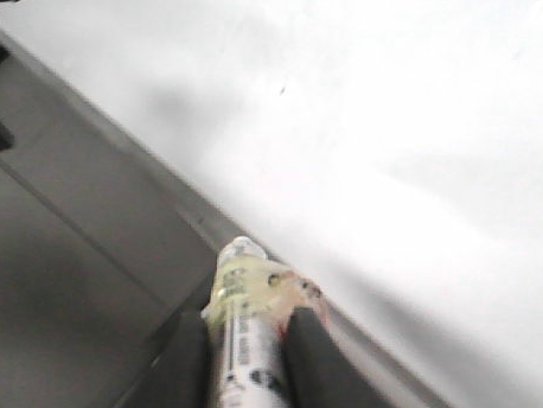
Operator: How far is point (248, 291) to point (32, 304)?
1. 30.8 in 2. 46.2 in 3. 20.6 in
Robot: 2
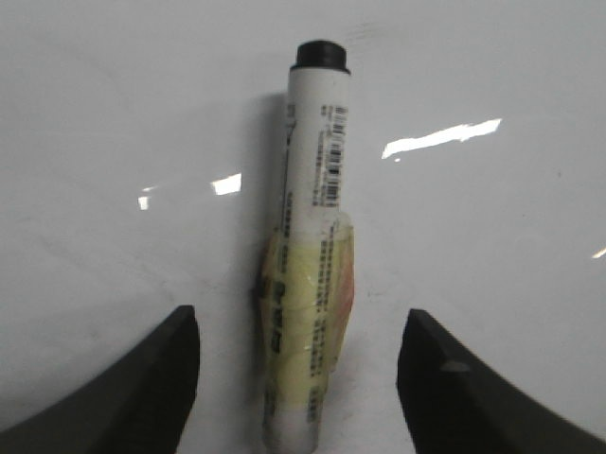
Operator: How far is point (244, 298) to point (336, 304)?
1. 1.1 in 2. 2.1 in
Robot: 1
